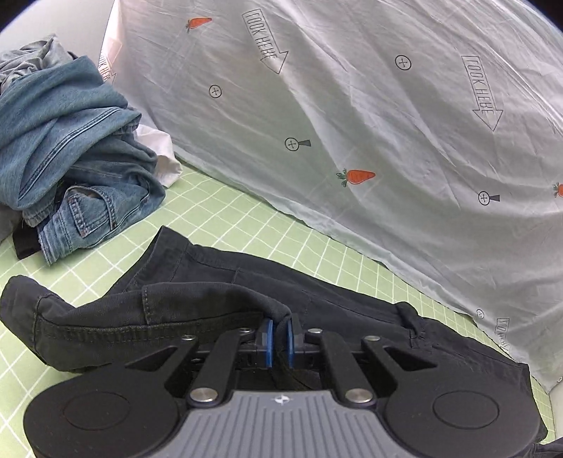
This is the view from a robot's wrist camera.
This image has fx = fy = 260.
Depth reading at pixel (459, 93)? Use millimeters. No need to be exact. ~310 mm
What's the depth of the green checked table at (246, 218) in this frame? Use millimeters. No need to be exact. ~449 mm
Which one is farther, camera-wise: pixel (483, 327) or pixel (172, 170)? pixel (483, 327)
